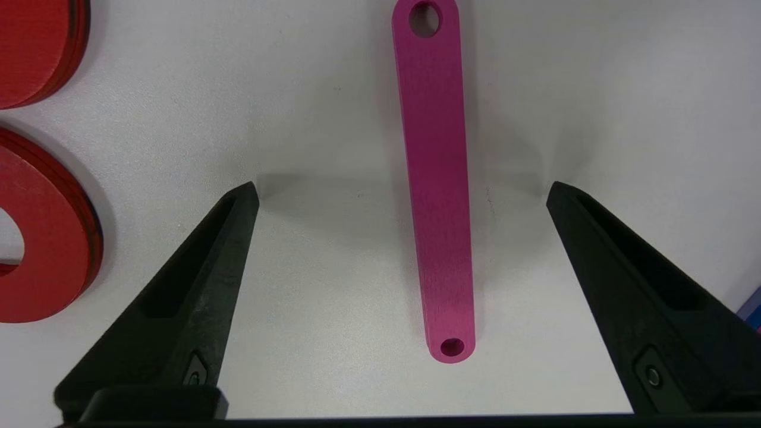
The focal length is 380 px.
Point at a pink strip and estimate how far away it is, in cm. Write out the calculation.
Position in the image: (436, 179)
Edges: (409, 183), (468, 178)
Size in pixels = √((468 - 409)² + (183 - 178)²) = 59 px
Actual size ≈ 1.8 cm
Distance = focal length · actual size / size in pixels = 380 · 1.8 / 59 = 11.6 cm
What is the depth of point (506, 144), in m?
0.122
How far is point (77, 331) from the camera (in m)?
0.149
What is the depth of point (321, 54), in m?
0.111
